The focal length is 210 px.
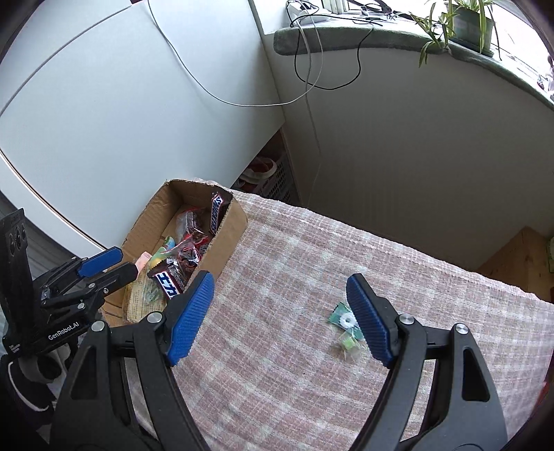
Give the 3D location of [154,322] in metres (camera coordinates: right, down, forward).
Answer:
(-0.050, 0.042, 0.068)

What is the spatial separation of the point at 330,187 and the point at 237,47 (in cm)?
58.5

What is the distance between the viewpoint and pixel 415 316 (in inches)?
7.58

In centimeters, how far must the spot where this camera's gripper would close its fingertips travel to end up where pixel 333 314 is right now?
13.0

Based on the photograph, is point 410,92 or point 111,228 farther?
point 410,92

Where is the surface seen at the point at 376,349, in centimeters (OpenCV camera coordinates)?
(4.0, 5.3, 6.8)

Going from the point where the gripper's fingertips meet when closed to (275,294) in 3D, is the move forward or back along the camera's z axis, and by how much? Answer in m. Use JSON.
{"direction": "forward", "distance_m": 0.124}

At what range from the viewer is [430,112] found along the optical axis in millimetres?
363

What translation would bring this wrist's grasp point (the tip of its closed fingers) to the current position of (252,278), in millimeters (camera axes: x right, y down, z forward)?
(-35, 42, 143)

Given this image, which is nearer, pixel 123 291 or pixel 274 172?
pixel 123 291

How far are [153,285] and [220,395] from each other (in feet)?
0.572

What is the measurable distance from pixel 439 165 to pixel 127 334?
2.188 feet

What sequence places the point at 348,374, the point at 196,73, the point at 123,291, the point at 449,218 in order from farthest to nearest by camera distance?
the point at 449,218 → the point at 196,73 → the point at 123,291 → the point at 348,374

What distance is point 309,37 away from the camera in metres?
0.376

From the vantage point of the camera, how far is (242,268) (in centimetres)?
28.4

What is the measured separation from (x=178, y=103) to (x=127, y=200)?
0.212 meters

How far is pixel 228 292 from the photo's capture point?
0.884 ft

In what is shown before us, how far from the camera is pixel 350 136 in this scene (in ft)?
1.844

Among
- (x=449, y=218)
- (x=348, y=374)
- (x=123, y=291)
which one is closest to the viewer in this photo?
(x=348, y=374)

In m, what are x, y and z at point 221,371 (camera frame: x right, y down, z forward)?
(-0.071, 0.189, 0.210)

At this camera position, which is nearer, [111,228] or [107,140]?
[107,140]

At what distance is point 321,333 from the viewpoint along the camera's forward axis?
0.214 m

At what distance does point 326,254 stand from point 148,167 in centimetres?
34.7

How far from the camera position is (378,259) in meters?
0.243

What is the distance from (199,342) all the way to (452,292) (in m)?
0.335

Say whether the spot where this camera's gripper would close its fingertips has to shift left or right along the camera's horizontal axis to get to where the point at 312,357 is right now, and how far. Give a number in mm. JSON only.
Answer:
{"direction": "right", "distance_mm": 37}

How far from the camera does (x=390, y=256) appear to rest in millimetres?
240
